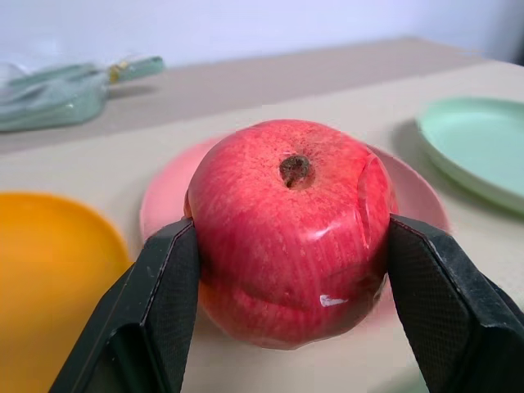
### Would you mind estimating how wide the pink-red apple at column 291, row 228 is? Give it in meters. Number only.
0.056

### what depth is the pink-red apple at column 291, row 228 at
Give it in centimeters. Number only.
8.4

